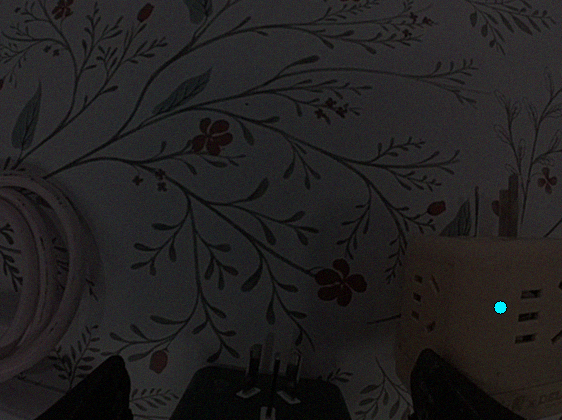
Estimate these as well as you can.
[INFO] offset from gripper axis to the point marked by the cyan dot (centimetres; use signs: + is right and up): +6, +2
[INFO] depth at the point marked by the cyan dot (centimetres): 8
